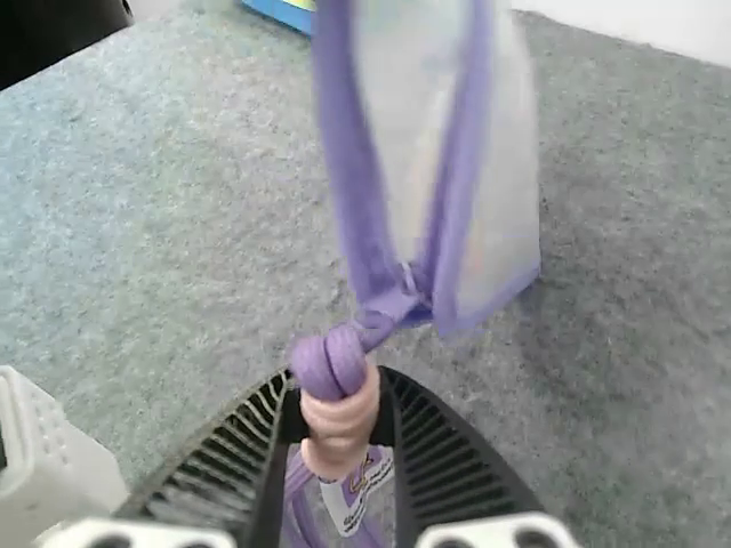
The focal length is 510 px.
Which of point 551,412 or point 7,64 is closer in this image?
point 551,412

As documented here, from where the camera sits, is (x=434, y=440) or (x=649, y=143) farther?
(x=649, y=143)

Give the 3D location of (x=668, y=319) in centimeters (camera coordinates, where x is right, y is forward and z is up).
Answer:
(15.5, 27.4, -2.3)

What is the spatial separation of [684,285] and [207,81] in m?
0.428

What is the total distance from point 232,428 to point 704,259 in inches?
11.52

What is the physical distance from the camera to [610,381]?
0.257 metres

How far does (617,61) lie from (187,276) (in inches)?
14.89

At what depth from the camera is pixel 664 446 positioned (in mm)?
234

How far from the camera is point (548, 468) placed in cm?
23.5

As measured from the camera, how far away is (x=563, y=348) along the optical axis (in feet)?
0.889

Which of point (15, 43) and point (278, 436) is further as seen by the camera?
point (15, 43)

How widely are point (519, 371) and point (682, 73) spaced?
0.302m

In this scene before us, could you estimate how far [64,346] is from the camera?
311mm

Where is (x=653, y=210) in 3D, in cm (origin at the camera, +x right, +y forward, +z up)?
(17.3, 32.2, 4.0)

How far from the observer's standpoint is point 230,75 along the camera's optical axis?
487mm

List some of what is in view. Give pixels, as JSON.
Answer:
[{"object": "pouch", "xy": [423, 171]}]

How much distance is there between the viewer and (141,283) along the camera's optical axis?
1.098ft

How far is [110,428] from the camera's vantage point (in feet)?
0.892
